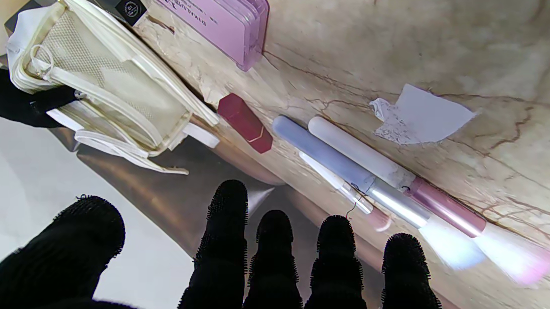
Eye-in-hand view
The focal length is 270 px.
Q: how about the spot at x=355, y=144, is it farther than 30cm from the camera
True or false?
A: False
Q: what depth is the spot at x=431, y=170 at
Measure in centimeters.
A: 13.6cm
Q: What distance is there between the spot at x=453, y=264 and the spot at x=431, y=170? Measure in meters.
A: 0.075m
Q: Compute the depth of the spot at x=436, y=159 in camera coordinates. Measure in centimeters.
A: 12.5cm
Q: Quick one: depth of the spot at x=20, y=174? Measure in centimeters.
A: 55.8cm
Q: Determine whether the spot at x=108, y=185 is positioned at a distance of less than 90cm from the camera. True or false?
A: True
